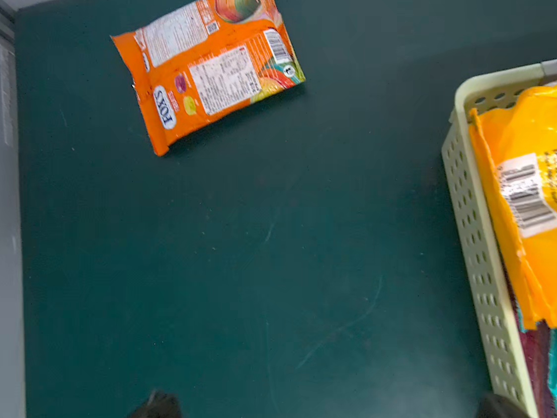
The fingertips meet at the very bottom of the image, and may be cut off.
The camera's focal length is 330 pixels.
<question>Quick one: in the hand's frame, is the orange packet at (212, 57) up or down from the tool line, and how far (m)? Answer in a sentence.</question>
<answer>For the arm to point straight at the orange packet at (212, 57), its up/down shift in the gripper frame is 0.077 metres up.</answer>
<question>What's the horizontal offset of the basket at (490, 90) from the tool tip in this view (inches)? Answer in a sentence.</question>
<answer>Measured sideways from the fingers, the position of the basket at (490, 90) is 4.6 inches right.</answer>
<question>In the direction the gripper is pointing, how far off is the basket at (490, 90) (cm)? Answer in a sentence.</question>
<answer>Looking down the gripper's axis, the fingertips are behind the basket at (490, 90) by 19.3 centimetres.</answer>
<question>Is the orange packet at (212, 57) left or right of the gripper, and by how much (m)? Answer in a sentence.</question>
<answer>Centering the tool tip on the orange packet at (212, 57) calls for a sideways translation of 0.112 metres left.</answer>
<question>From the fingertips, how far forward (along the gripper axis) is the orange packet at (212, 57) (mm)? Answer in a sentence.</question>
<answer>For the fingertips to be even with the orange packet at (212, 57), the arm must advance 298 millimetres.</answer>
